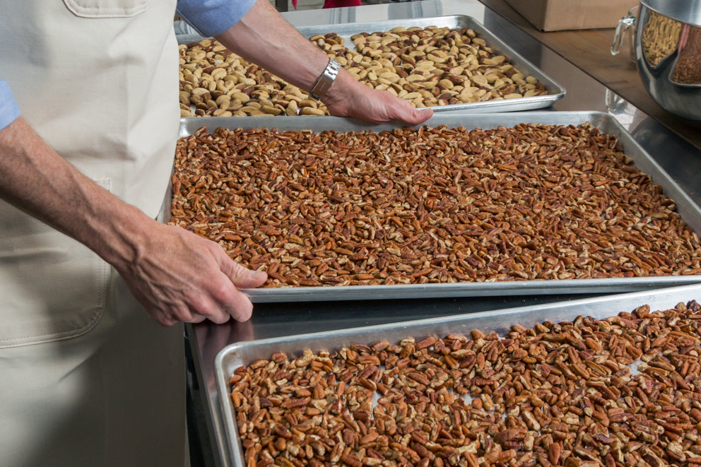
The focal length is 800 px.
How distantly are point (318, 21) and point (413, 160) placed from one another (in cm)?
91

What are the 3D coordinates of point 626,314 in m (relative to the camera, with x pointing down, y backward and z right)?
(0.11, -1.08, 0.37)

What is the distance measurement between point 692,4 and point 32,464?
62.2 inches

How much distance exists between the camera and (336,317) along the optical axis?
1075 millimetres

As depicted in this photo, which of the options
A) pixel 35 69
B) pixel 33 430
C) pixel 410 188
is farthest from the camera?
pixel 410 188

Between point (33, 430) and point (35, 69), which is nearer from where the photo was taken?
point (35, 69)

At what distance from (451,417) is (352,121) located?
761 millimetres

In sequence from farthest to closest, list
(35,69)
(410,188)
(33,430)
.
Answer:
(410,188) > (33,430) > (35,69)

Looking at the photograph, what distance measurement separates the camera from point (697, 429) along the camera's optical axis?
0.91m

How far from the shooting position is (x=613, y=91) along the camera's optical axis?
1.81 m

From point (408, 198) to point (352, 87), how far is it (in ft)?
1.01

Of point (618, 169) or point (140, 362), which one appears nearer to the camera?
point (140, 362)

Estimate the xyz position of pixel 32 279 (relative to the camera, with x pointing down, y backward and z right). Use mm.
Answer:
(61, -1049, -427)

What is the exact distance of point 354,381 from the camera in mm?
953

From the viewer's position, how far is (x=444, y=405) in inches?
36.7

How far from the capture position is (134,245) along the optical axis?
0.97 m

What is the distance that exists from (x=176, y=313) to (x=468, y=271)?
0.41 meters

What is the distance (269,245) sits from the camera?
3.87 feet

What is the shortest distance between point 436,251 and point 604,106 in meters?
0.75

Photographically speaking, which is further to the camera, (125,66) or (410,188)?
(410,188)

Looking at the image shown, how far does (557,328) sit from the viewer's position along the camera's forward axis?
1046 mm

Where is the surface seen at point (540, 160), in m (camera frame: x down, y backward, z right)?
(-0.13, -1.46, 0.34)

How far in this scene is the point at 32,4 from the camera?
2.97 feet
